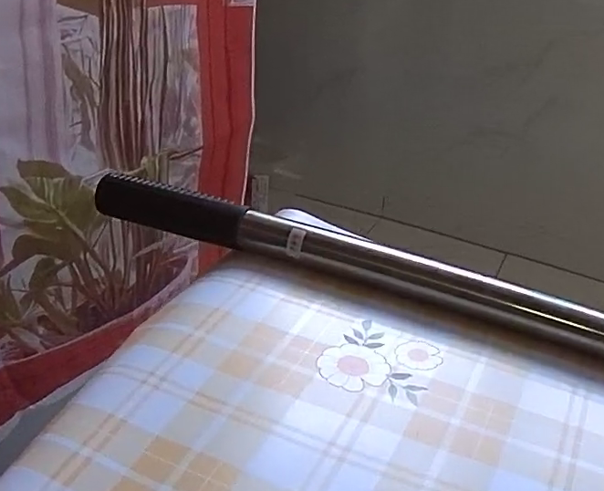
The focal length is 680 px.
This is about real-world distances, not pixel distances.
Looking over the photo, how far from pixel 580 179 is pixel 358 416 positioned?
3.727 feet

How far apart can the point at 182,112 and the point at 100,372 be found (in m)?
0.495

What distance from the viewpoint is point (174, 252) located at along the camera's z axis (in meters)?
0.857

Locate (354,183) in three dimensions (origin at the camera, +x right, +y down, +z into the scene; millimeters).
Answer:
(116, -140, 1551)

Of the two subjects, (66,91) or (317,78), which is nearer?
(66,91)

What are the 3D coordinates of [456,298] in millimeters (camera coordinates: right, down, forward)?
(93, 32, 405)

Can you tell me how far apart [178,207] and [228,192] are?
466mm

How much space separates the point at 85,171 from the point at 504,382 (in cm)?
52.6

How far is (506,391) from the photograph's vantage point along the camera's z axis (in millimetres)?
350

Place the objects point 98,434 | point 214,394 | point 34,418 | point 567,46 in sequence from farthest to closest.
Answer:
point 567,46
point 34,418
point 214,394
point 98,434

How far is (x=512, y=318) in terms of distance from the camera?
1.287 feet

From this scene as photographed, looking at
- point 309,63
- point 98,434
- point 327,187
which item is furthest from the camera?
point 327,187

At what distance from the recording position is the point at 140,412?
328 mm

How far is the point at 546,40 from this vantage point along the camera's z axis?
1226mm

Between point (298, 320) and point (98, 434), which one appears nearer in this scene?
point (98, 434)

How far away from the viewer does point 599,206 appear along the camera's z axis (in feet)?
4.300

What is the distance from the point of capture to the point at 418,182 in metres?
1.480

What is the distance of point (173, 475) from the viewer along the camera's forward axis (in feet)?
0.960

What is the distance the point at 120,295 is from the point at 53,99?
0.263 metres

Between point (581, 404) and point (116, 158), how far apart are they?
22.60 inches

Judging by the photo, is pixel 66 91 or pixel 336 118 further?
pixel 336 118

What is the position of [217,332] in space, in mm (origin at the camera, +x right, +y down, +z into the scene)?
(-48, 48, 385)

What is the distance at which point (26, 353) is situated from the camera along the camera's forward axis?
28.46 inches
